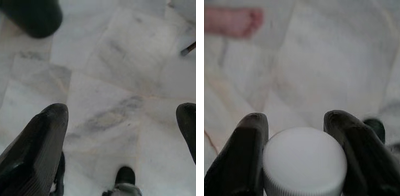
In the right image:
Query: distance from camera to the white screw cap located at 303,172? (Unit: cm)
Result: About 6.6 cm from the camera.
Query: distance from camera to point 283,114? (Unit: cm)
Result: About 68.8 cm from the camera.
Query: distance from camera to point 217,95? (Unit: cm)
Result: About 73.4 cm from the camera.
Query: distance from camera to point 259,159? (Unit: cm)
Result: About 6.4 cm from the camera.
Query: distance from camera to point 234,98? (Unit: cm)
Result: About 72.0 cm from the camera.
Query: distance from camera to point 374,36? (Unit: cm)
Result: About 67.1 cm from the camera.
